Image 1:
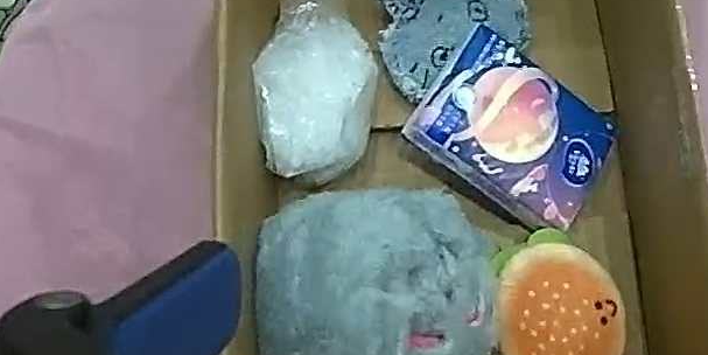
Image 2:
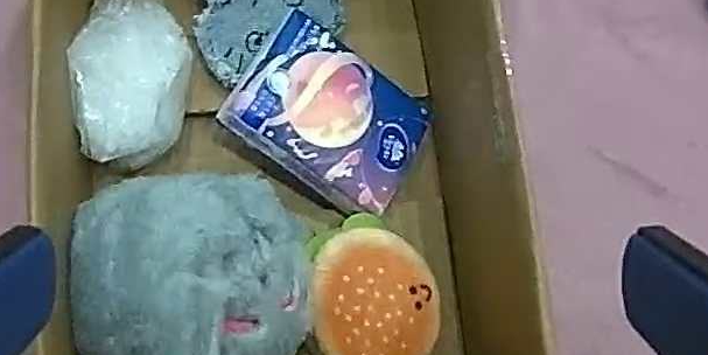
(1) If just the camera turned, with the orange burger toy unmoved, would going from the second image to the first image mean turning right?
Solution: No.
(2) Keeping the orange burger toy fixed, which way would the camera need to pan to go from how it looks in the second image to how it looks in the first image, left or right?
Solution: Left.
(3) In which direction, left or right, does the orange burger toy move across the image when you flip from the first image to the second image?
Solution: Left.
